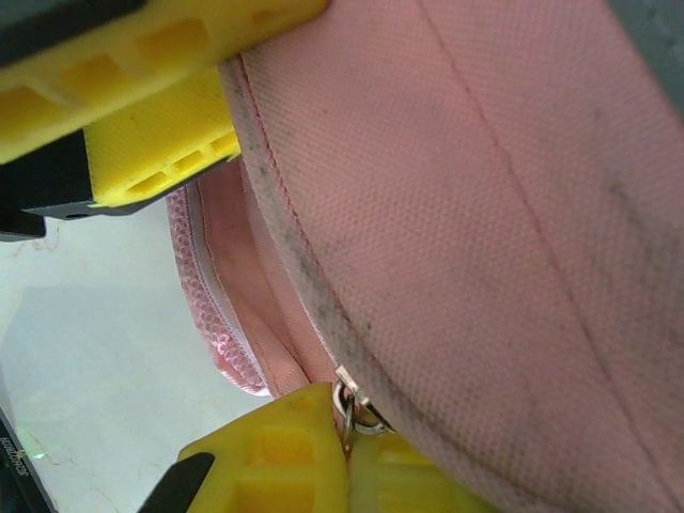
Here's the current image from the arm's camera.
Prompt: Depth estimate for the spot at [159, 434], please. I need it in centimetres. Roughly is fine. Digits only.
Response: 26

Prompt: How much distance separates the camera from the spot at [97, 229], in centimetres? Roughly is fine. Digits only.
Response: 31

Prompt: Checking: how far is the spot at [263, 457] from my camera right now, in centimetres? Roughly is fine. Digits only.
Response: 7

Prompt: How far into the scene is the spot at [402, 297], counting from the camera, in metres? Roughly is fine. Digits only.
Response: 0.06

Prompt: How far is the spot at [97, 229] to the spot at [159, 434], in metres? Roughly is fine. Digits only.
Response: 0.16

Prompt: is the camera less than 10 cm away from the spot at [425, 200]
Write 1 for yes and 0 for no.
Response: 1

